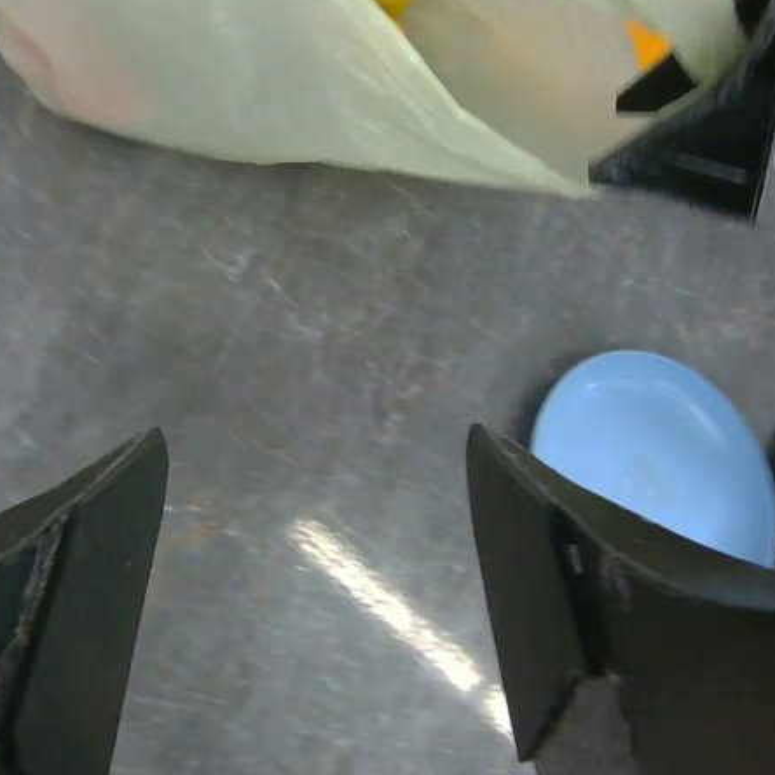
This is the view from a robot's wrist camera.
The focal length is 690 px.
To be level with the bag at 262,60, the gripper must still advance 275 millimetres.
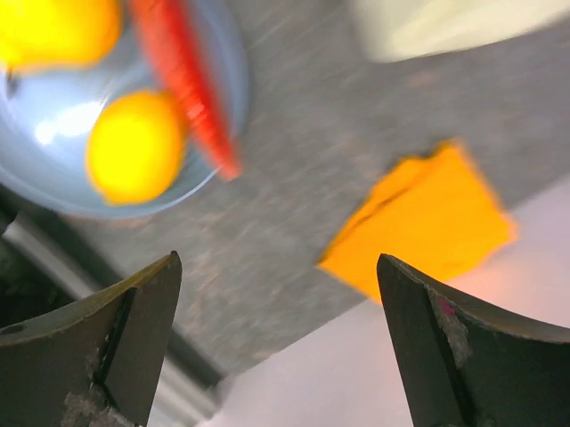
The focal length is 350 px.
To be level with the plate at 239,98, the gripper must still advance 201 millimetres.
